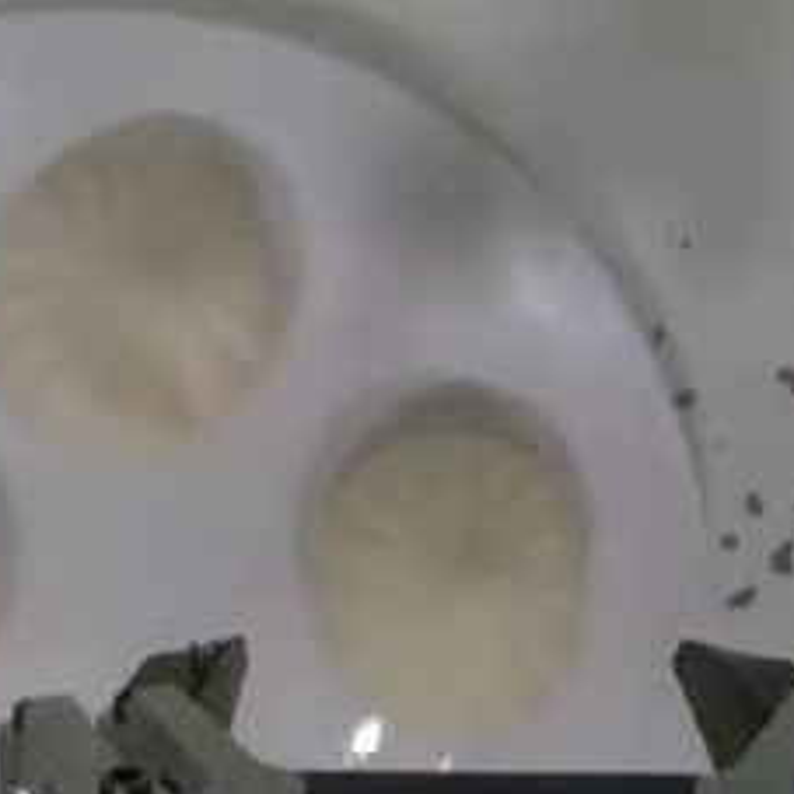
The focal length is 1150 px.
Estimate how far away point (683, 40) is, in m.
0.36
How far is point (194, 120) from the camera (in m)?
0.31
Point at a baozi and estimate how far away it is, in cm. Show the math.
Pixel: (452, 550)
Edges: (371, 434), (540, 704)
Size in the image = √((540 − 371)² + (704 − 434)²) = 319 px
True size ≈ 9.5 cm
Depth = focal length × true size / size in the image = 1150 × 9.5 / 319 = 34.2 cm
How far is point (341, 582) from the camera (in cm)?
32.8
